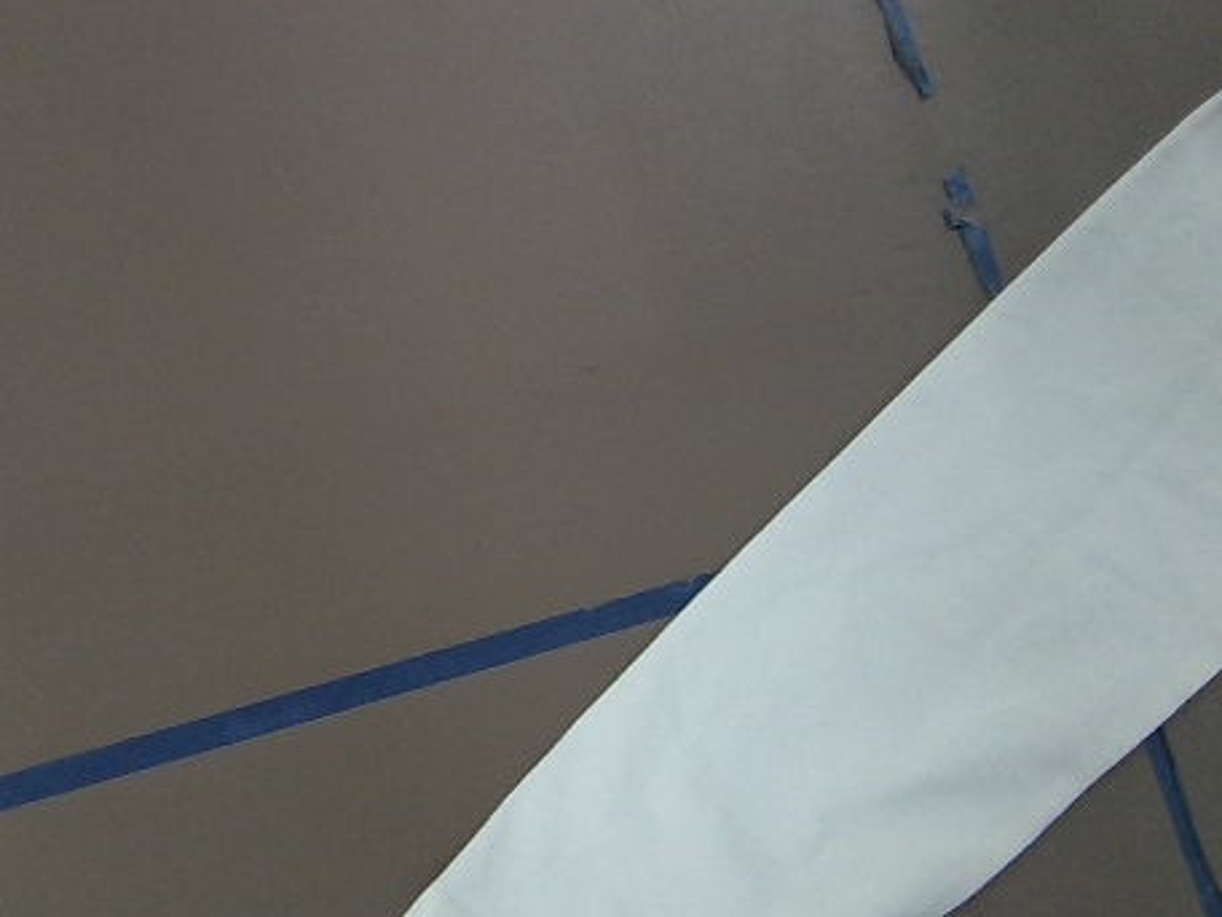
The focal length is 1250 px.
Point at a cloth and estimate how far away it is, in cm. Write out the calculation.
Location: (1038, 551)
Edges: (820, 473), (1107, 765)
Apparent size = √((1107 − 820)² + (765 − 473)²) = 409 px
Real size ≈ 12.9 cm
Distance from the camera = focal length × real size / apparent size = 1250 × 12.9 / 409 = 39.4 cm
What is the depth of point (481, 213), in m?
0.416
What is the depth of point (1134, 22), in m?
0.453
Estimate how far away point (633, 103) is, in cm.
42.8
